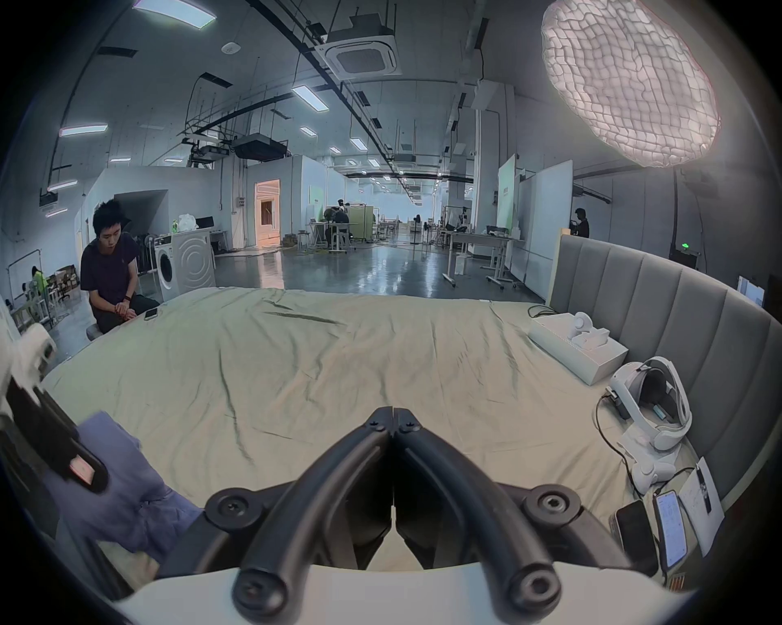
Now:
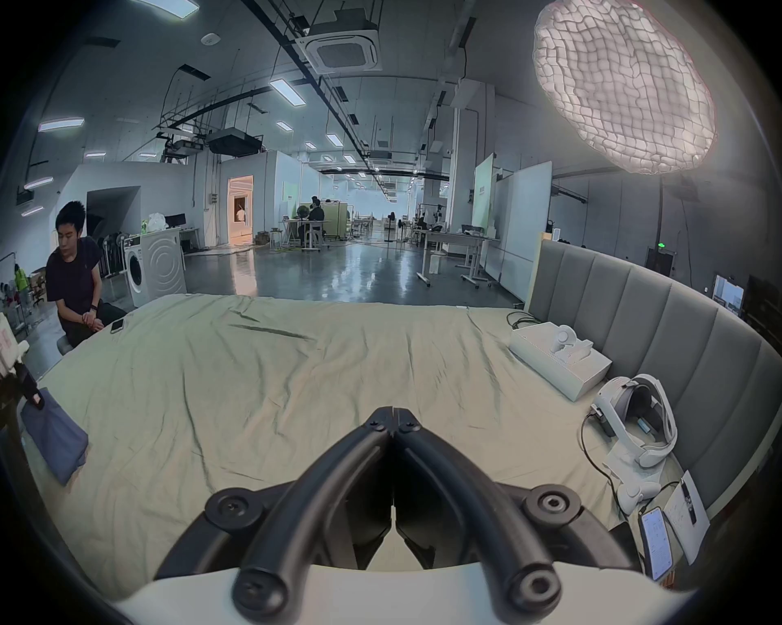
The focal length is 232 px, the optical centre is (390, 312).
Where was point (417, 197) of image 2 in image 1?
[442, 199]
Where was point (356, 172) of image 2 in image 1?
[380, 175]
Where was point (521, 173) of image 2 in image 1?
[543, 173]
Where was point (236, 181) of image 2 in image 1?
[263, 185]
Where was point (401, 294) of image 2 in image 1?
[427, 294]
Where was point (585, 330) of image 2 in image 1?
[602, 321]
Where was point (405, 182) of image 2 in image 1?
[429, 185]
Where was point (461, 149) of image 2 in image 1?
[484, 150]
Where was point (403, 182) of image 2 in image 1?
[428, 185]
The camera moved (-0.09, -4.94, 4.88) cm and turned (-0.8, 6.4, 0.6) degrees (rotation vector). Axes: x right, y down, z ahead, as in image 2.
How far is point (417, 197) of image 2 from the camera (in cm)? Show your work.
Match in image 1: (442, 199)
Lens distortion: too large to triangulate
Depth by eye ≈ 647.6 cm
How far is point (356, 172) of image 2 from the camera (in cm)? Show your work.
Match in image 1: (380, 175)
Lens distortion: too large to triangulate
Depth by eye ≈ 622.5 cm
